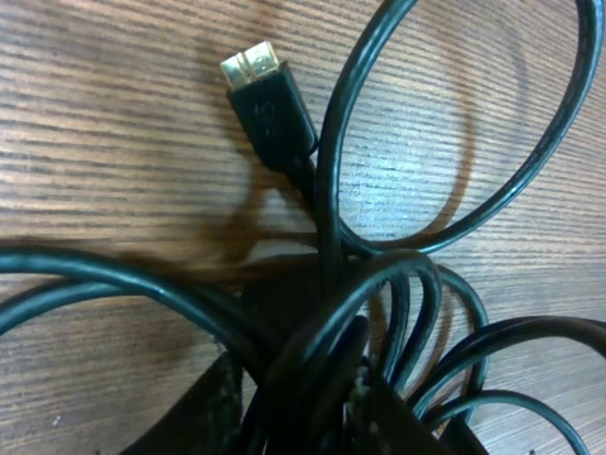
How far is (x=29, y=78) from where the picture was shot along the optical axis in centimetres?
7.6

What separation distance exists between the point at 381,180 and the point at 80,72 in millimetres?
86

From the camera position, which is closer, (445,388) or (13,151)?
(13,151)

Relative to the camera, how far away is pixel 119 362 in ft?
0.324

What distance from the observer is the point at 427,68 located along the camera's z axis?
12.8 centimetres

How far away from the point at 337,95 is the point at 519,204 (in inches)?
4.52

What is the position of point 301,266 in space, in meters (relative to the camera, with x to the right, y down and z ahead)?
(-0.001, 0.011, 0.119)

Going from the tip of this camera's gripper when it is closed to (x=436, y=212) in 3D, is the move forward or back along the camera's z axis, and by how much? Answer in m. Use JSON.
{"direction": "forward", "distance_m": 0.051}

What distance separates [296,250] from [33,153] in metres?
0.068

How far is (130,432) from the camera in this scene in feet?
0.344

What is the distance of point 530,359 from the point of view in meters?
0.214

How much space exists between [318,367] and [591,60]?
0.125 metres

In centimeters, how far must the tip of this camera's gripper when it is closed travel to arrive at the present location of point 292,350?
1.5

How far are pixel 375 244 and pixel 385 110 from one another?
4.1 centimetres

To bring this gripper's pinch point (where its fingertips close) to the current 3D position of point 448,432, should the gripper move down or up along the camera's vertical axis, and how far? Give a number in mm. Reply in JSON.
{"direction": "down", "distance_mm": 54}

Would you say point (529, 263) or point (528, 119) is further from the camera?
point (529, 263)

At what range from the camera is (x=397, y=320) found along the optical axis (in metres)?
0.134

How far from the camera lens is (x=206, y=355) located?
111 millimetres

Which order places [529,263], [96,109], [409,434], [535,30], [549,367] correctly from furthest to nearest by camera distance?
[549,367]
[529,263]
[535,30]
[96,109]
[409,434]

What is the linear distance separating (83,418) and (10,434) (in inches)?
0.57

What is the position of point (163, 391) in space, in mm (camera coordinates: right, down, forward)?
(-37, 43, 107)

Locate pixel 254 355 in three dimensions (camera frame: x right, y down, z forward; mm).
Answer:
(-12, 31, 97)

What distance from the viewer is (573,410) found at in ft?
0.861

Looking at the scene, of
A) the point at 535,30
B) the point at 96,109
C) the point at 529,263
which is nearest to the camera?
the point at 96,109

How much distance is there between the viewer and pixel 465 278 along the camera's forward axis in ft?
0.544

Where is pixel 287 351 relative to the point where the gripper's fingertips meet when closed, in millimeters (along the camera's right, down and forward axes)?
(-1, -9, -12)
